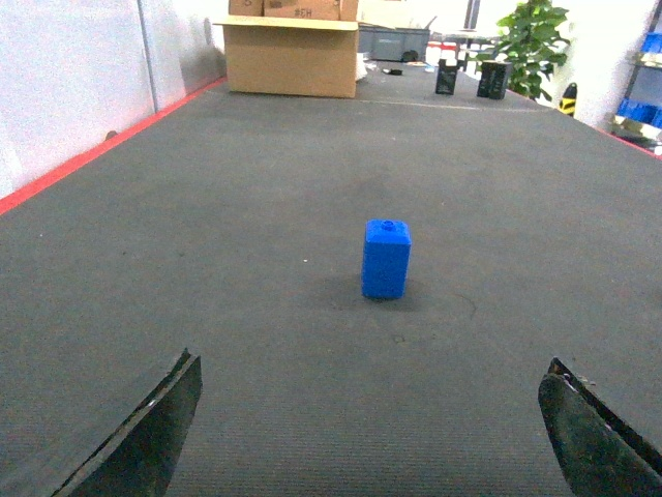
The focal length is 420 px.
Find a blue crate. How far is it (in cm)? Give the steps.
Location: (387, 247)
Opposite edges: (383, 297), (389, 220)
Size in pixels = sqrt((389 - 383)**2 + (297 - 220)**2) = 77 px
Actual size ~ 8.3 cm
Distance from the camera = focal length * actual size / size in pixels = 420 * 8.3 / 77 = 45.3 cm
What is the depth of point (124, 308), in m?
0.422
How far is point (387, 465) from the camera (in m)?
0.296
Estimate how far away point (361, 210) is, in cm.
64.9
